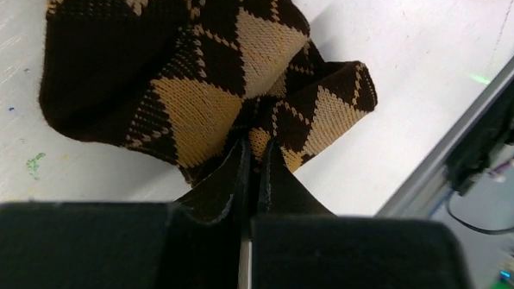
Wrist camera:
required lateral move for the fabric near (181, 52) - left
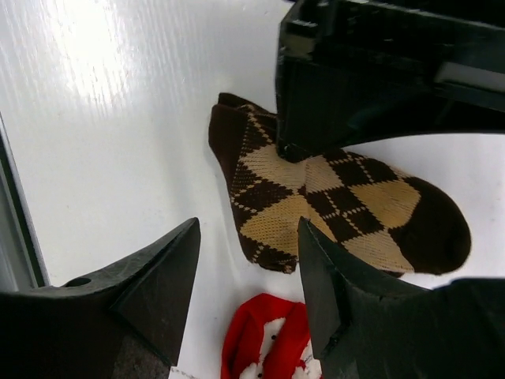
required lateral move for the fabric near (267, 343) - right
